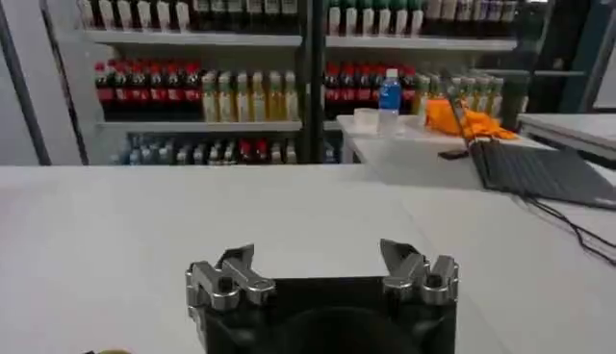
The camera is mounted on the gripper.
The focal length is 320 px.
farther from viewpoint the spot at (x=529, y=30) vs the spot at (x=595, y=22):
spot at (x=595, y=22)
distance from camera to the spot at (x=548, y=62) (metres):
2.3
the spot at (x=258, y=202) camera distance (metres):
0.6
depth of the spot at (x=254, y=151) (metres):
1.5
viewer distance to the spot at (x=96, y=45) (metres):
1.4
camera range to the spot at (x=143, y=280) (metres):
0.4
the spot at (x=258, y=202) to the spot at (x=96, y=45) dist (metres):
1.4
